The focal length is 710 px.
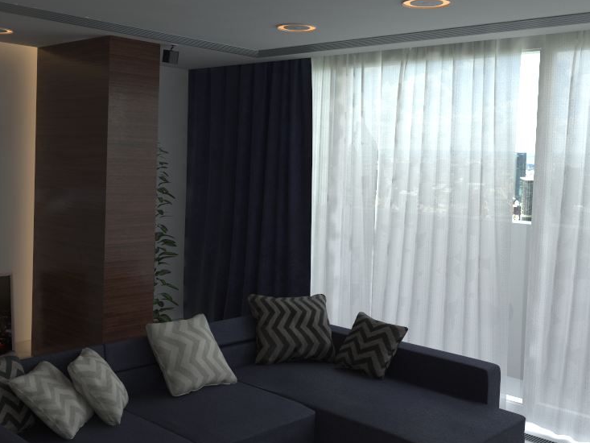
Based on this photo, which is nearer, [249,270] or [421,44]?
[421,44]

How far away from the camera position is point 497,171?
4905mm

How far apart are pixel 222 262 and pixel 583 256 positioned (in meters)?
3.26

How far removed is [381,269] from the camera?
5.61 metres

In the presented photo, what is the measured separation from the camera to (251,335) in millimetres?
4929

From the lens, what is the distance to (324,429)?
408 cm

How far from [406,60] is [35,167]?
3.10 metres

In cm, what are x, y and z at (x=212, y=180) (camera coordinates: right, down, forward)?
(-78, -39, 668)

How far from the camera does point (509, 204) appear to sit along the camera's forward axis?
4.87 meters

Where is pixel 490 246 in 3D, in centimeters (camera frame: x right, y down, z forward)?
(135, 17, 501)

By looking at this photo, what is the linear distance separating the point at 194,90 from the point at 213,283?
1888 mm

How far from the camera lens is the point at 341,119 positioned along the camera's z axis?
5.82 m

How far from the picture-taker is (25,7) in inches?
160

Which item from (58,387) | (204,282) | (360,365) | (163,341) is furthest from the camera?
(204,282)

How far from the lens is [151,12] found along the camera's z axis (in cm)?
415

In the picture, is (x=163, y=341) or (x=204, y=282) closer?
(x=163, y=341)

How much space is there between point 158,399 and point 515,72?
3115 mm

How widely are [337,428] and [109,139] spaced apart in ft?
8.41

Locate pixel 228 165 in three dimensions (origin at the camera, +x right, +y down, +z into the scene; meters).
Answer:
(-0.61, -0.52, 6.54)

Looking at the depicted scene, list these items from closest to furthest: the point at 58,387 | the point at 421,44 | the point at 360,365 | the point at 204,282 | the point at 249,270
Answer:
the point at 58,387 < the point at 360,365 < the point at 421,44 < the point at 249,270 < the point at 204,282

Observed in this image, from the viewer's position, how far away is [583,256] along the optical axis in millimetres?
4536

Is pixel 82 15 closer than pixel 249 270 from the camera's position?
Yes

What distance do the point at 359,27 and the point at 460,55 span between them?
3.07 ft
